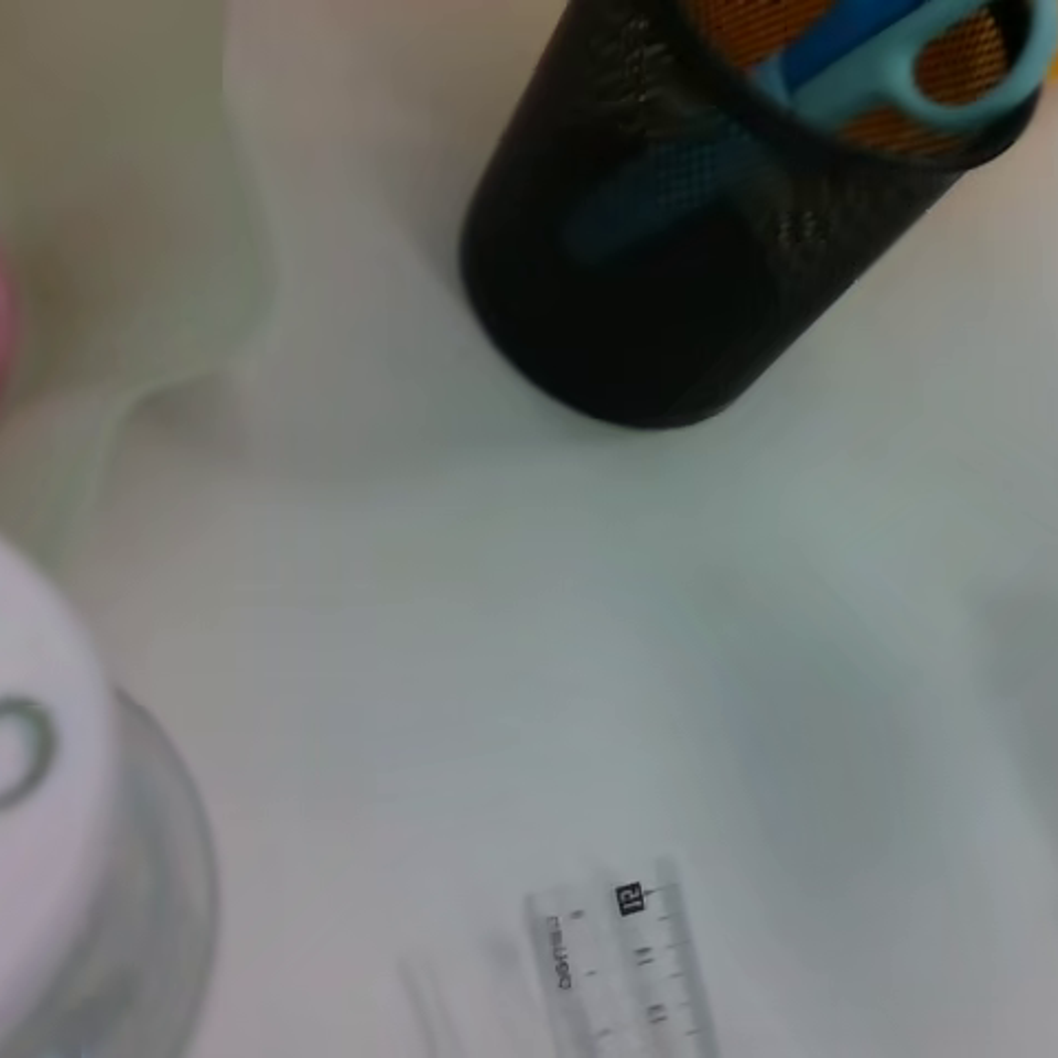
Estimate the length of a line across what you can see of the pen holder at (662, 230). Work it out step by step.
True span ≈ 7.6 cm
Opposite edges: (519, 110), (857, 276)
Span in the image = √((857 − 519)² + (276 − 110)²) = 377 px
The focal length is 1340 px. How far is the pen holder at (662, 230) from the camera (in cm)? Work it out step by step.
Depth = focal length × true span ÷ span in the image = 1340 × 7.6 ÷ 377 = 27.0 cm
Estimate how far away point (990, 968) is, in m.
0.29
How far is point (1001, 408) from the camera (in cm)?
35.9
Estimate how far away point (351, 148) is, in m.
0.31
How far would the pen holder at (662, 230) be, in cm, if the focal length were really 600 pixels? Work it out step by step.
Depth = focal length × true span ÷ span in the image = 600 × 7.6 ÷ 377 = 12.1 cm
